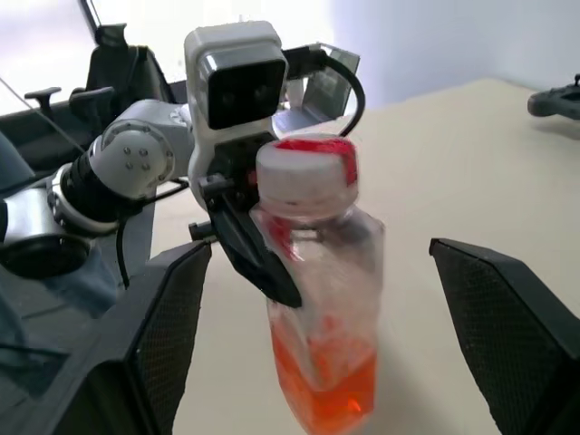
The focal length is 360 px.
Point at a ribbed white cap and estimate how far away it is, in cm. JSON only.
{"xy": [304, 172], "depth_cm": 12.7}
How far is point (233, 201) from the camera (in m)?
0.19
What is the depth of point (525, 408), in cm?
6.5
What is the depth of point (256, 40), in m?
0.18
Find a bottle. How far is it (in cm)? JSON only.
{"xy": [327, 242], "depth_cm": 14.0}
